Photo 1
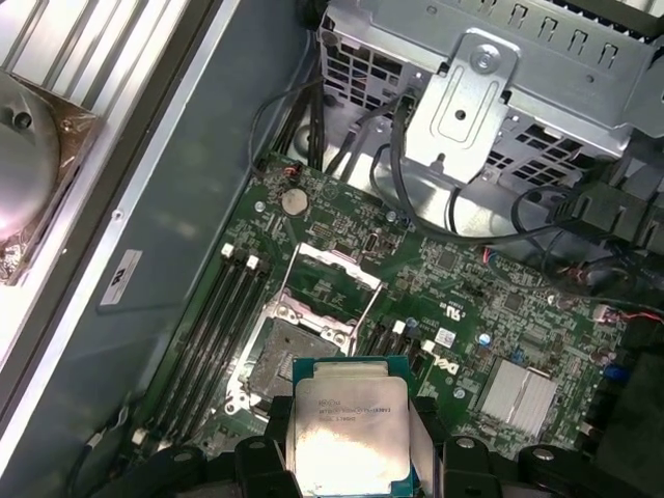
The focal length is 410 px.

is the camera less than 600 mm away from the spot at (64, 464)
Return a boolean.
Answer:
True
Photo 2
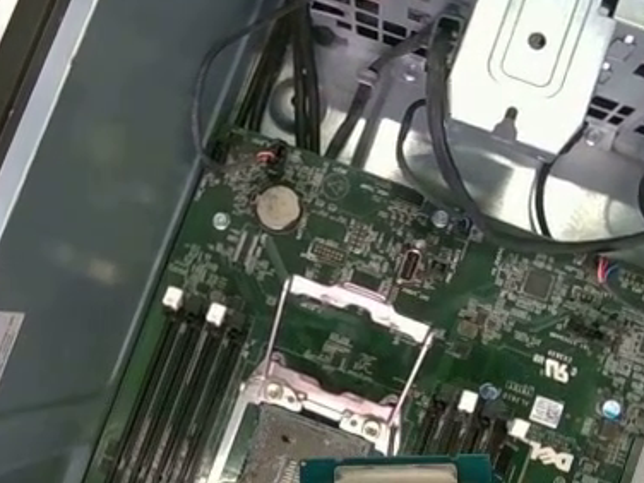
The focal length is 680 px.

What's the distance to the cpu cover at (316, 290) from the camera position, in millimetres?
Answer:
273 mm.
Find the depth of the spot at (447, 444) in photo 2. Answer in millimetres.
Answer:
290 mm.
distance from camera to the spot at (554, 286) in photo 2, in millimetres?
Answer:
303 mm.
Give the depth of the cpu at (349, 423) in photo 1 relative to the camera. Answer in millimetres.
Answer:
153 mm.
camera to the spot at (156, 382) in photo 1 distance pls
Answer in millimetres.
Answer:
307 mm.
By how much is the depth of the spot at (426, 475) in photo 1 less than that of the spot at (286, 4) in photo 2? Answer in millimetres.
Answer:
208 mm.
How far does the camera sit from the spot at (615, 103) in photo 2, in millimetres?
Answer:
295 mm.
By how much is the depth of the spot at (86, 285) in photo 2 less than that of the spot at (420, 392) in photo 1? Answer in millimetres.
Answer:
52 mm.
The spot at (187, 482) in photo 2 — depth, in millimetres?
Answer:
300 mm.
